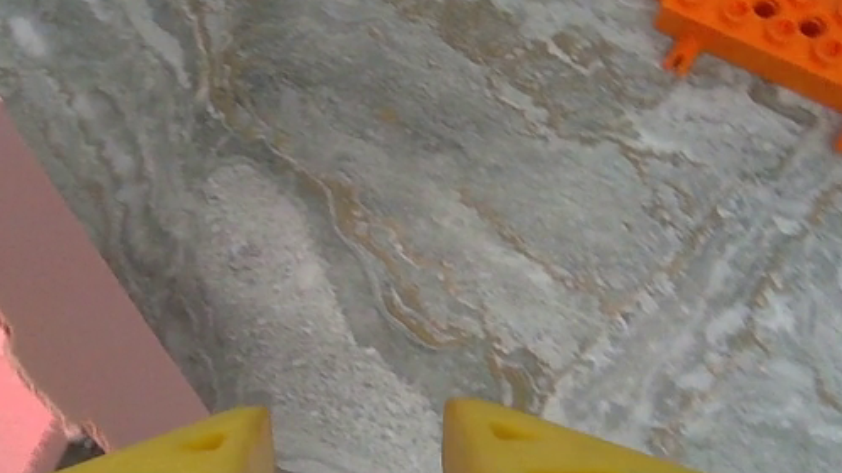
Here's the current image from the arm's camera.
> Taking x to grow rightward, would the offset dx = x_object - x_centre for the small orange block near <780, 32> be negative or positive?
positive
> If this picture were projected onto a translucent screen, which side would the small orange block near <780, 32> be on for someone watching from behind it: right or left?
left
